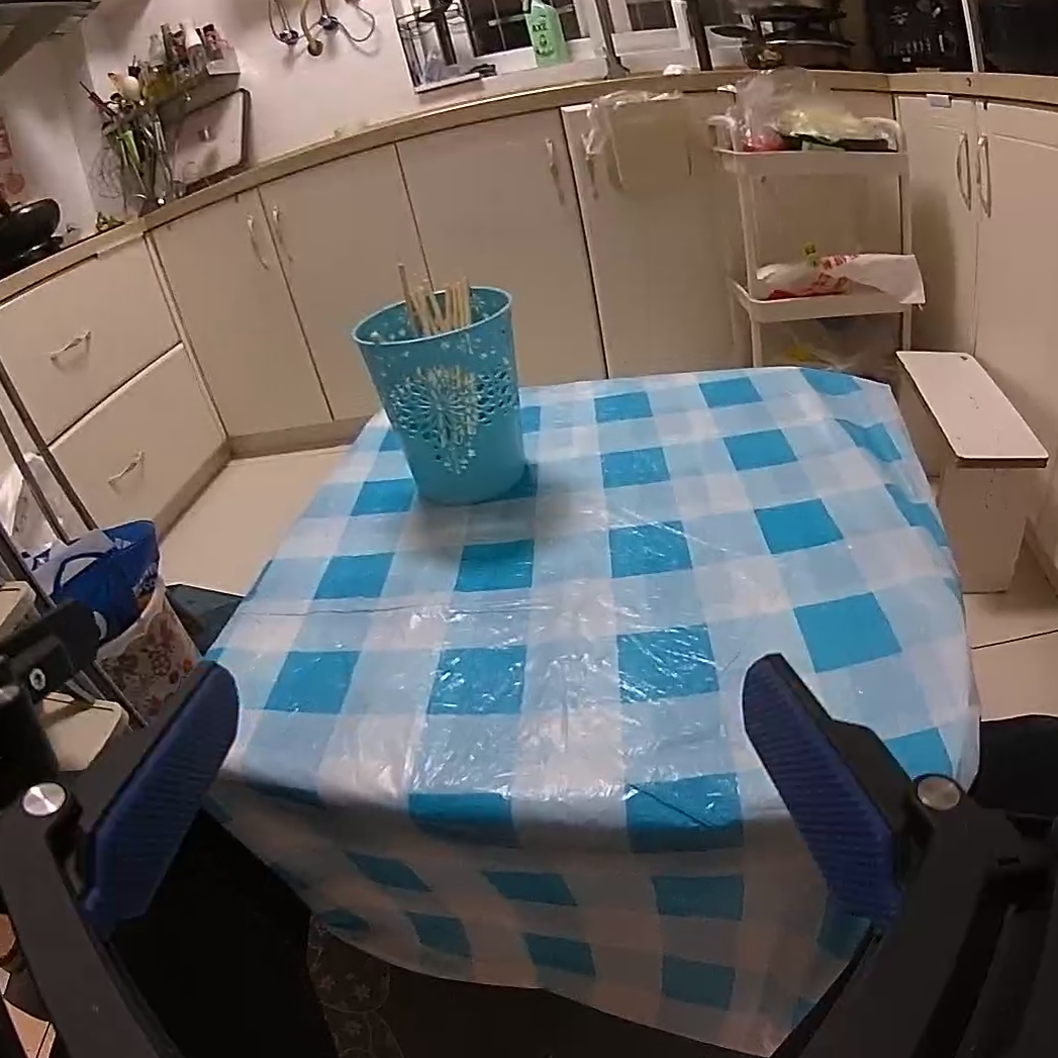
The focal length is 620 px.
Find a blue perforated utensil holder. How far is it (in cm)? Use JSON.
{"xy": [450, 389], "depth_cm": 47.1}
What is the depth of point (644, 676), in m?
0.342
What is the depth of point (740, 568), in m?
0.399
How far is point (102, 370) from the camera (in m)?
1.276
